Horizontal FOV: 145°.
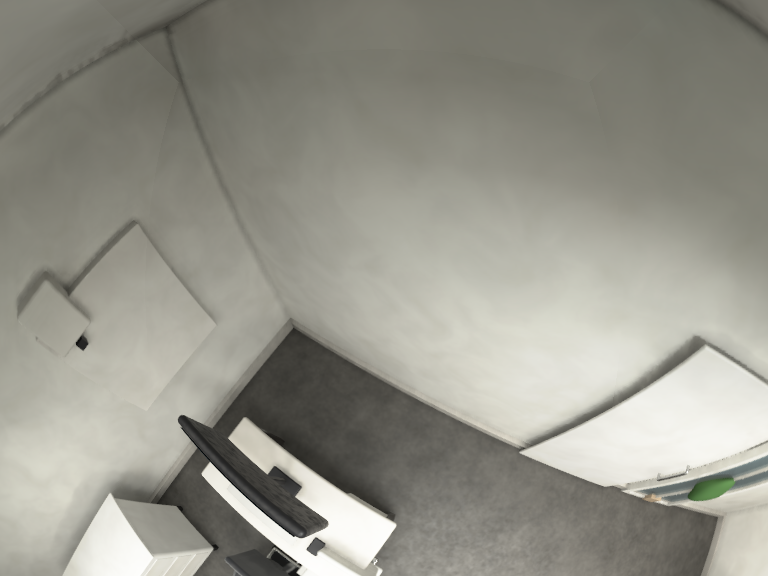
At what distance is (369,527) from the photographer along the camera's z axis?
1448 millimetres

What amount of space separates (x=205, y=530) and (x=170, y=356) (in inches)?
70.83

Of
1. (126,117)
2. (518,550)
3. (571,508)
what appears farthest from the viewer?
(571,508)

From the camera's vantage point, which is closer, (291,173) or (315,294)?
(291,173)

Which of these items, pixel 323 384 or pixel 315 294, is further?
pixel 323 384

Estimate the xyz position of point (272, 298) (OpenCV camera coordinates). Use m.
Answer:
(-1.085, 0.102, 2.822)

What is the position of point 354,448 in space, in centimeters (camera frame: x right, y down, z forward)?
(-26.2, 142.4, 243.2)

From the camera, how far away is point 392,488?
219.4cm

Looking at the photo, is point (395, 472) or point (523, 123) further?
point (395, 472)

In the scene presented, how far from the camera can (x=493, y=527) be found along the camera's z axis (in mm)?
1887

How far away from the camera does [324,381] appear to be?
2844 mm

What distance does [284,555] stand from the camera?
5.629 feet

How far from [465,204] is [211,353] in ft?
7.88

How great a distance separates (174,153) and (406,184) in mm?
1466

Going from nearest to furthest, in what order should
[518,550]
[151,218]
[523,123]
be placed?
1. [523,123]
2. [151,218]
3. [518,550]

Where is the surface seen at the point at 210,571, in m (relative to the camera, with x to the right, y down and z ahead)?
(-1.619, 2.645, 1.604)

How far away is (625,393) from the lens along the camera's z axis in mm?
1109

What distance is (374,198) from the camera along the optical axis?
46.63 inches

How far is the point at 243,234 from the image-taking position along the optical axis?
2201mm

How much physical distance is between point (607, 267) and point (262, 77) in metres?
1.46

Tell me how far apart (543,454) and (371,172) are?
2439 mm

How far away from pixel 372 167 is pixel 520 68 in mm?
643

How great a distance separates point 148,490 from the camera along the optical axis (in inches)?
74.82
